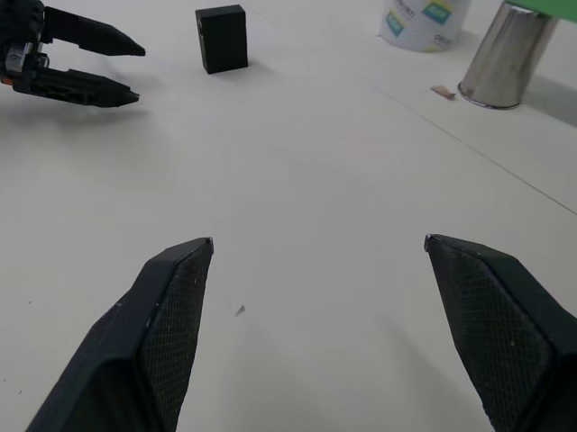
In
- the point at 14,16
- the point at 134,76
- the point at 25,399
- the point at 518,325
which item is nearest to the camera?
the point at 518,325

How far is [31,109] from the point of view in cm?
30.4

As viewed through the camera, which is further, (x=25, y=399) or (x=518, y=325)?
(x=25, y=399)

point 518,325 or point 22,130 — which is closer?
point 518,325

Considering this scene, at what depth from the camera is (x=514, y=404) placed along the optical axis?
0.211 feet

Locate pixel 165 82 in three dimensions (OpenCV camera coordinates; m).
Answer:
(-0.116, -0.131, 0.346)

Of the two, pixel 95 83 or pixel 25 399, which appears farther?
pixel 95 83

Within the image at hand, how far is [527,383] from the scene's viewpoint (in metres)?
0.061

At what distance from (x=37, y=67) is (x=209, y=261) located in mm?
256

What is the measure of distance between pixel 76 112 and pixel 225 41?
15.3 cm

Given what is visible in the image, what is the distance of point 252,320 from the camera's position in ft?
0.544

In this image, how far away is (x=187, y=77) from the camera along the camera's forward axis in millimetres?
355

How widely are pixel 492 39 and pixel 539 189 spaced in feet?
0.500

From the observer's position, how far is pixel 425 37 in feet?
1.349

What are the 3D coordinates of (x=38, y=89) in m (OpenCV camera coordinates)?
(-0.186, -0.096, 0.266)

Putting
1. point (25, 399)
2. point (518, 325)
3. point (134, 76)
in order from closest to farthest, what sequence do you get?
point (518, 325)
point (25, 399)
point (134, 76)

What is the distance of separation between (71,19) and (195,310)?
317 mm

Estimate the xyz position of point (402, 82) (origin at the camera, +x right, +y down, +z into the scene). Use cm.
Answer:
(12.5, -14.1, 37.4)

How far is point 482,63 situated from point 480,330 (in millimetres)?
344

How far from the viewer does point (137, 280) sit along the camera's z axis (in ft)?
0.235

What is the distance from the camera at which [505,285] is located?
6.9cm

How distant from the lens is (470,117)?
0.336 meters

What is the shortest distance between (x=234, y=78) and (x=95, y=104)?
0.135m
